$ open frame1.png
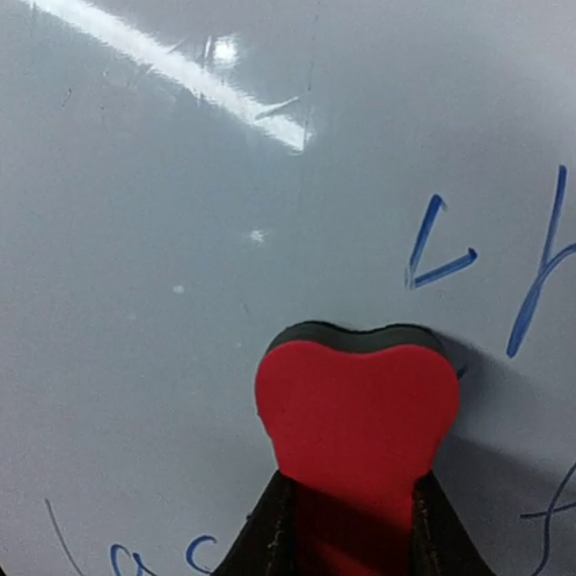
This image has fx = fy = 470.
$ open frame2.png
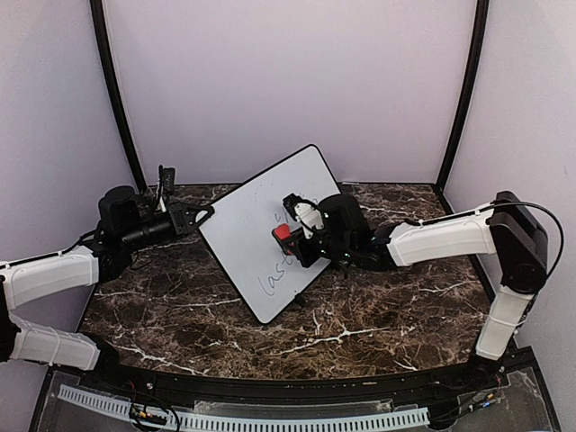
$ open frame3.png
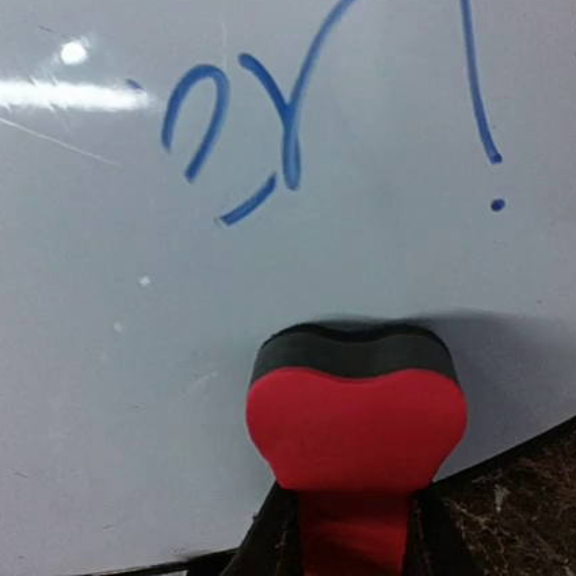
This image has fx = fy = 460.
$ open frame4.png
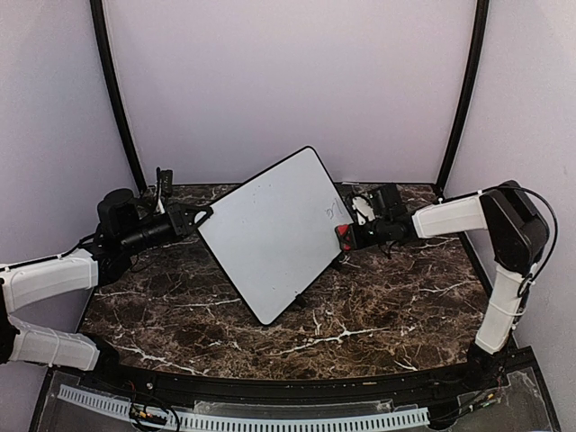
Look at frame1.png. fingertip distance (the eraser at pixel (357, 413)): 1.0 in
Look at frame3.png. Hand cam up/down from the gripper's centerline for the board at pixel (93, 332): up
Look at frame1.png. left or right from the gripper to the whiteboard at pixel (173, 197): left
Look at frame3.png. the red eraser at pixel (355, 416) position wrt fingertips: right: 0.0 in, up: 1.1 in, back: 0.2 in
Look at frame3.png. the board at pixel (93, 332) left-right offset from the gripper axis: left: 2.1 in
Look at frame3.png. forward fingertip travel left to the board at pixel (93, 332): 0.2 in
